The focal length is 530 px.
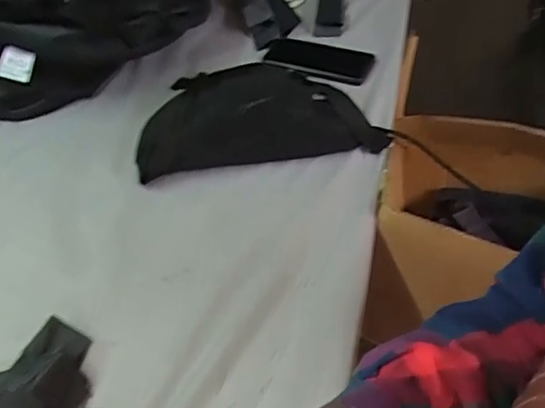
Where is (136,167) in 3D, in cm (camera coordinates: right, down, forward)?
(-17.1, -4.6, 66.5)

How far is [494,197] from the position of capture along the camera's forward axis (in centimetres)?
105.3

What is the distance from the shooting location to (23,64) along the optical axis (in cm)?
72.5

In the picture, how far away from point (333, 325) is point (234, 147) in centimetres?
25.9

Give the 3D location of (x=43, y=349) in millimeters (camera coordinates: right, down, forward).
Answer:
(-210, 134, 484)

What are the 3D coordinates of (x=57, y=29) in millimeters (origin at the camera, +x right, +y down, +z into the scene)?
(-284, -230, 696)

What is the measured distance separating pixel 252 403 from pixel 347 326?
0.388 feet

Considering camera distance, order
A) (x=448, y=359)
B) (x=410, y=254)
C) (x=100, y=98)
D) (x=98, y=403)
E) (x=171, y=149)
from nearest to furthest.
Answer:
1. (x=448, y=359)
2. (x=98, y=403)
3. (x=410, y=254)
4. (x=171, y=149)
5. (x=100, y=98)

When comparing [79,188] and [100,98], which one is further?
[100,98]

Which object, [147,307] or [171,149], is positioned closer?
[147,307]

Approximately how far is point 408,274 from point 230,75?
33.7cm

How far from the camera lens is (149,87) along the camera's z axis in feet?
2.712

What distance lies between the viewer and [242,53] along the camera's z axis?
2.789 feet

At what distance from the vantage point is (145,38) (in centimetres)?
74.0

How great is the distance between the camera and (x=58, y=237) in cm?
63.7

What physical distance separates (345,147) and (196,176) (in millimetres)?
186

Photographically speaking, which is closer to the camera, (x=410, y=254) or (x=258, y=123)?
(x=410, y=254)

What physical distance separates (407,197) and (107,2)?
2.332ft

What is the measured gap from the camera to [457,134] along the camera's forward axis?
3.022ft

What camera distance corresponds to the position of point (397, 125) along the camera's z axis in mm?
907

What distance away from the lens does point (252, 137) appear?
2.162 ft

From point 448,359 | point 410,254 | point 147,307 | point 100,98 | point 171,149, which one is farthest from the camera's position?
point 100,98

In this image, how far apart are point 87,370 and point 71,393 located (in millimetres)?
33
